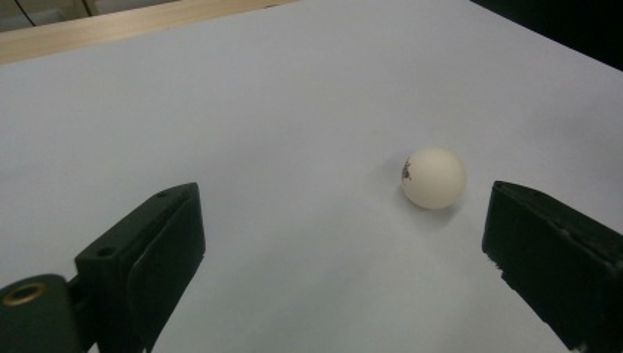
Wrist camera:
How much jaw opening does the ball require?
Approximately 3.9cm.

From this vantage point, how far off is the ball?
19.1cm.

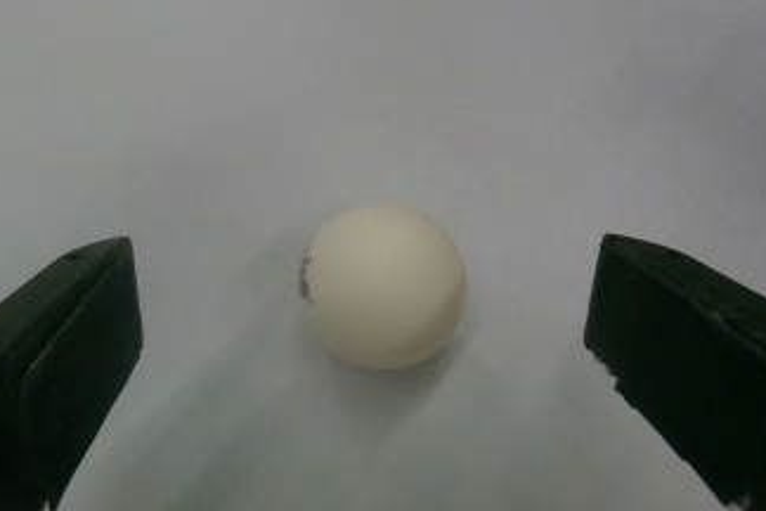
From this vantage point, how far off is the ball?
11.0cm.

